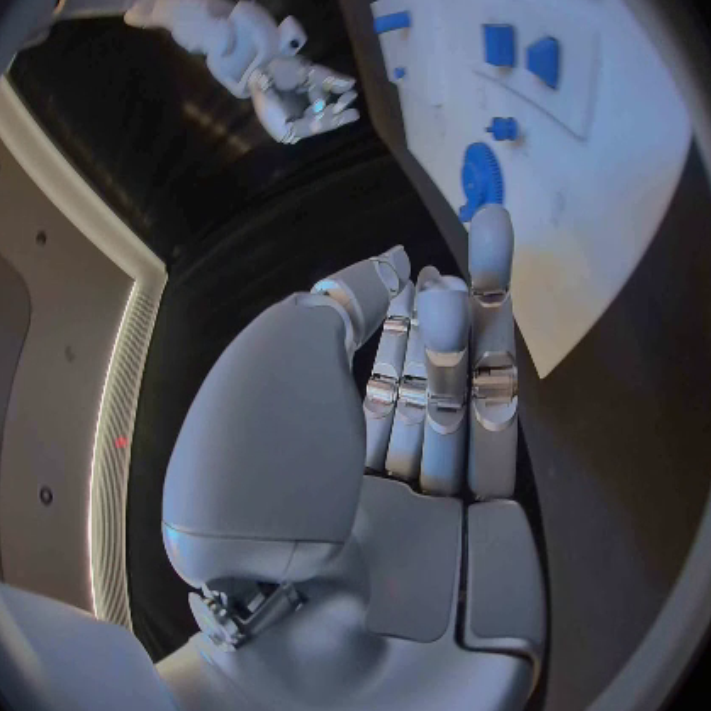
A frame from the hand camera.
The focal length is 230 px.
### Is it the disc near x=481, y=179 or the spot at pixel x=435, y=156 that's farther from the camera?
spot at pixel x=435, y=156

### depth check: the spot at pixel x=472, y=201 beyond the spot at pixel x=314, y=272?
No.

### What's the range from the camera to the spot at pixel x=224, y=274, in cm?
104.9

